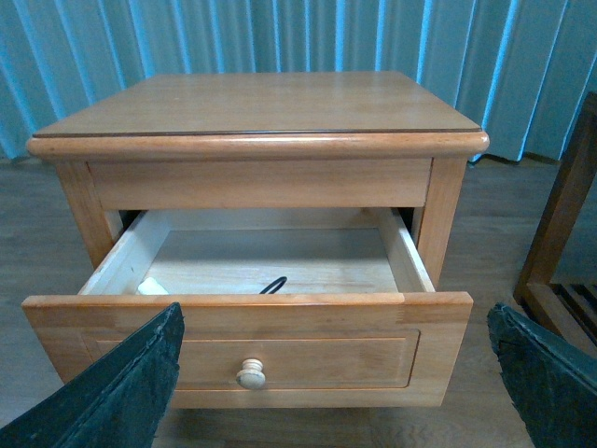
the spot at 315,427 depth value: 62.1 centimeters
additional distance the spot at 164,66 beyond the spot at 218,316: 118.7 centimeters
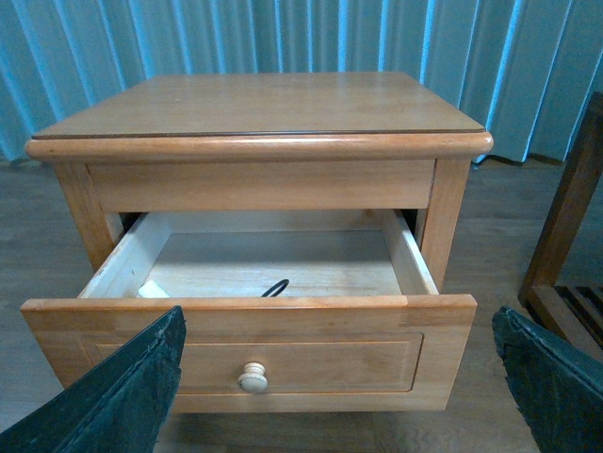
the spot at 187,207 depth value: 42.6 centimeters
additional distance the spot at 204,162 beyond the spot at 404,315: 9.3 centimeters
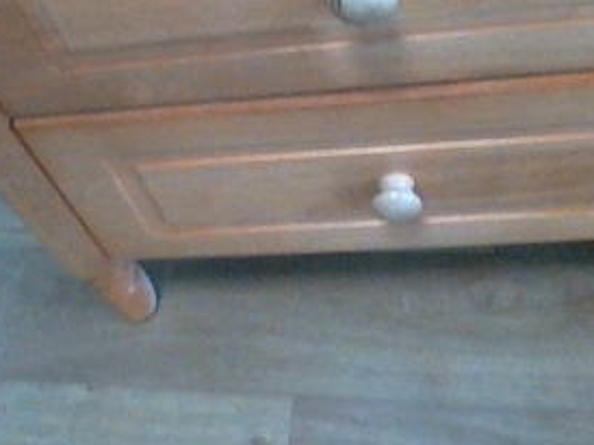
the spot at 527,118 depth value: 40.7 centimeters
